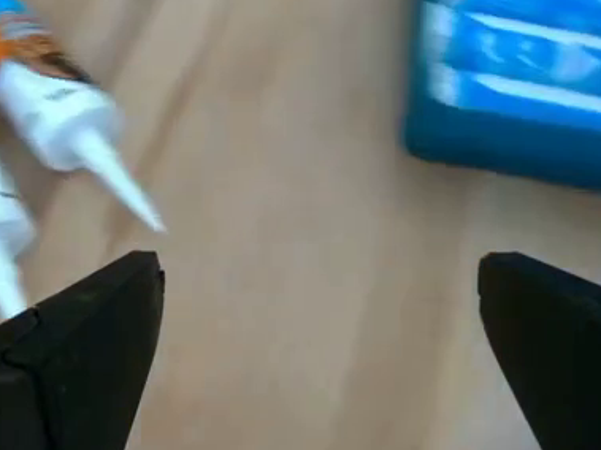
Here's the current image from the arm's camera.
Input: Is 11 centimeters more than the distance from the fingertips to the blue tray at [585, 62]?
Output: nope
